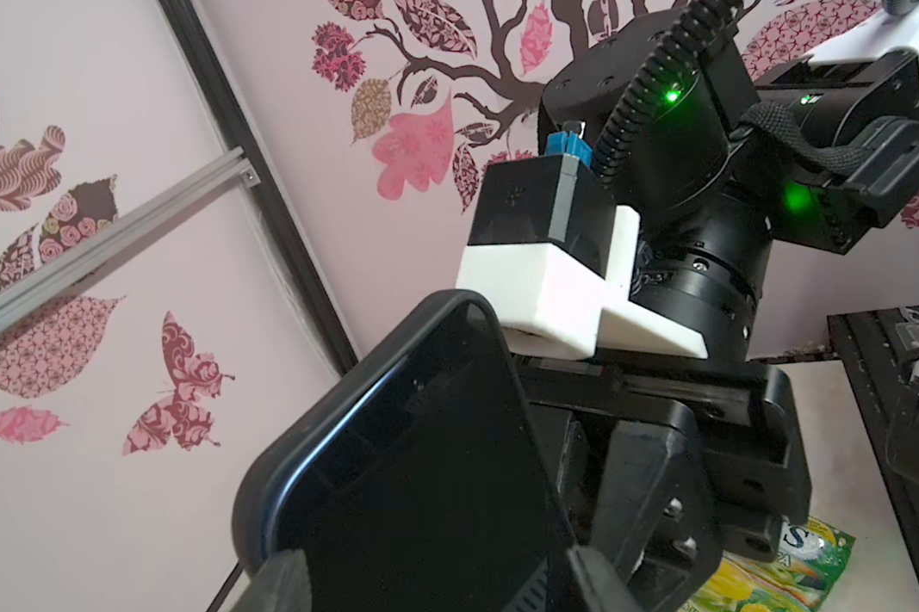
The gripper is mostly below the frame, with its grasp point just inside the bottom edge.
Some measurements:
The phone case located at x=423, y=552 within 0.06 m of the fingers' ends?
yes

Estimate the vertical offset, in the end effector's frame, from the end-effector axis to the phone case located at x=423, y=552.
0.021 m down

